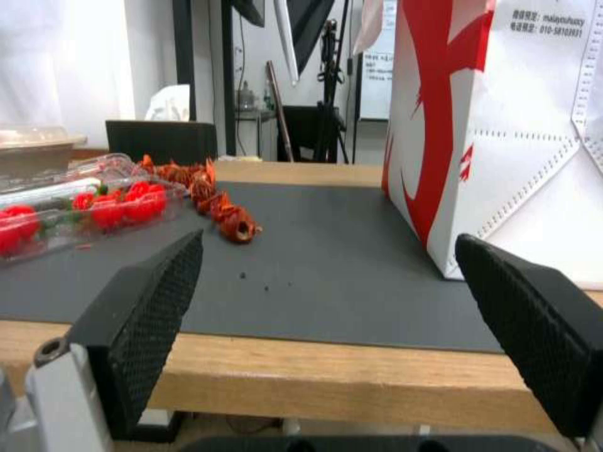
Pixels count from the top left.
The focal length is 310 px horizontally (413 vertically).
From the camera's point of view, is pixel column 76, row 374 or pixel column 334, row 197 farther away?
pixel column 334, row 197

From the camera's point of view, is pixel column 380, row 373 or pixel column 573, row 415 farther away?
pixel column 380, row 373

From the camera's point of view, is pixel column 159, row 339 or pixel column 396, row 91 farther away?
pixel column 396, row 91

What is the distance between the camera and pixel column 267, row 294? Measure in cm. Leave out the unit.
24.6

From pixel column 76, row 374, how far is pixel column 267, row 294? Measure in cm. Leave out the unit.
18.3

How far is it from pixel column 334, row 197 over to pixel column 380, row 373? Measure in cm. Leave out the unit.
33.5

